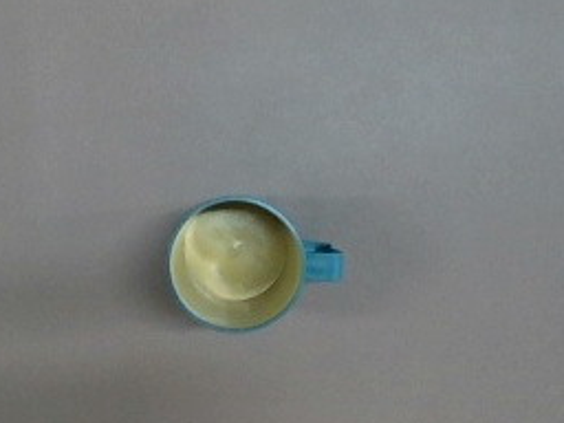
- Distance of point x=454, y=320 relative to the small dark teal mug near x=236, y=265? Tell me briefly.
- Straight line: 15.9 centimeters.
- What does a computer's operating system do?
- It manages the computer's hardware and lets other programs run on it.
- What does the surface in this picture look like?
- It is a plain, smooth grey surface.
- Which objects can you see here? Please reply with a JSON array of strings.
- ["blue mug with a cream interior"]
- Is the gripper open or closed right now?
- I can't tell, because no part of the gripper is visible in the photo.
